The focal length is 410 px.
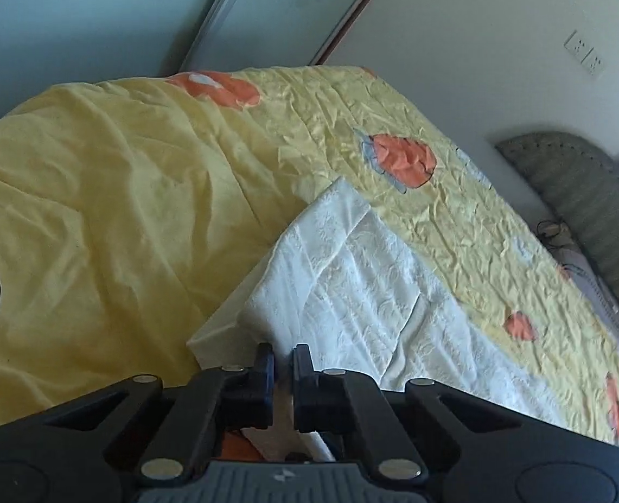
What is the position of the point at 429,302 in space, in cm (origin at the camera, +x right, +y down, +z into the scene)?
(8.8, 3.7, 28.7)

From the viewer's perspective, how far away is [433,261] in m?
0.391

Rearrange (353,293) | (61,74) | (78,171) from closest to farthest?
(78,171) → (353,293) → (61,74)

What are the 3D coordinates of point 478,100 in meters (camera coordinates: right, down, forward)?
(0.640, -0.564, 1.352)

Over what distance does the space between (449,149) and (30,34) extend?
772mm

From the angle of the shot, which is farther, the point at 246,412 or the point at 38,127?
the point at 38,127

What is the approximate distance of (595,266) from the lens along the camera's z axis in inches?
53.23

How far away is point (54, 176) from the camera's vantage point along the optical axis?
0.184 meters

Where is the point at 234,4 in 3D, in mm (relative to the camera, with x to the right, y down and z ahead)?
(-166, -576, 804)

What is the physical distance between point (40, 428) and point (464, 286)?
16.00 inches

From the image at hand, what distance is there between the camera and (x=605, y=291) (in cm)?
126.2

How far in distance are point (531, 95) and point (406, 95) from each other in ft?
1.617

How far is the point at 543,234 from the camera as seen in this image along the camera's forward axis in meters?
1.316

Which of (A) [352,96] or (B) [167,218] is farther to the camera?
(A) [352,96]

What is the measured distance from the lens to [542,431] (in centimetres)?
6.6

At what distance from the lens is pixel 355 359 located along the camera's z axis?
0.218 meters

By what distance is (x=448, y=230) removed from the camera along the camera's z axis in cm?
46.5

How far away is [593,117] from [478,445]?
1611 mm

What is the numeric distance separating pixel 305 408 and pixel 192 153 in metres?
0.205

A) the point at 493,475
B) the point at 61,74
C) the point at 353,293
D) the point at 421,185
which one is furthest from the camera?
the point at 61,74

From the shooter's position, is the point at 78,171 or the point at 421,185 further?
the point at 421,185

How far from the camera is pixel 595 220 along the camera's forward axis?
1288 millimetres

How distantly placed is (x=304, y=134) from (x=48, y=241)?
0.877 ft
